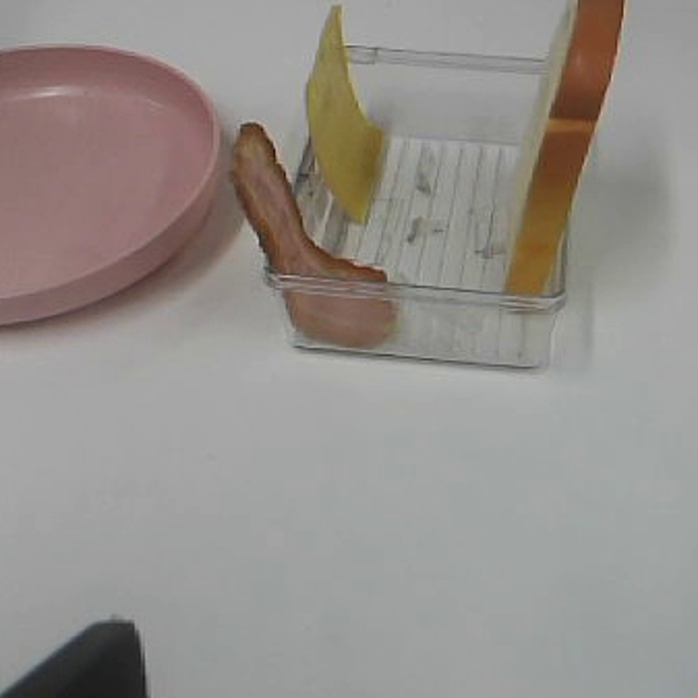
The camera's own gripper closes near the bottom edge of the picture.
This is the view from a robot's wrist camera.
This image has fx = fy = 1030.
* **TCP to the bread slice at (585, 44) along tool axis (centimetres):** 32.4
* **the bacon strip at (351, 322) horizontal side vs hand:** left
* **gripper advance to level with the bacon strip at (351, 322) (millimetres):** 346
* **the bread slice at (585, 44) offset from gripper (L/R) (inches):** 2.3 to the right
